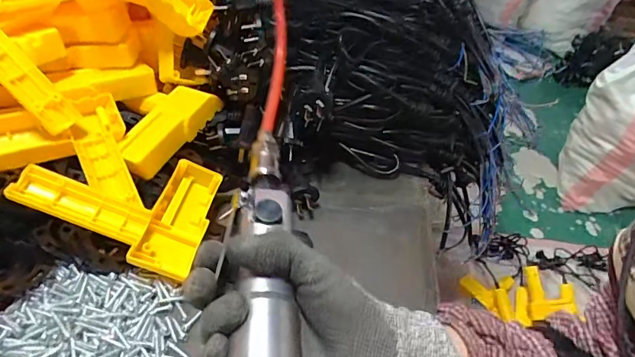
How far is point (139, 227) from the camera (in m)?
0.356
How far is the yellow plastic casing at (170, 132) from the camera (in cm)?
43.5
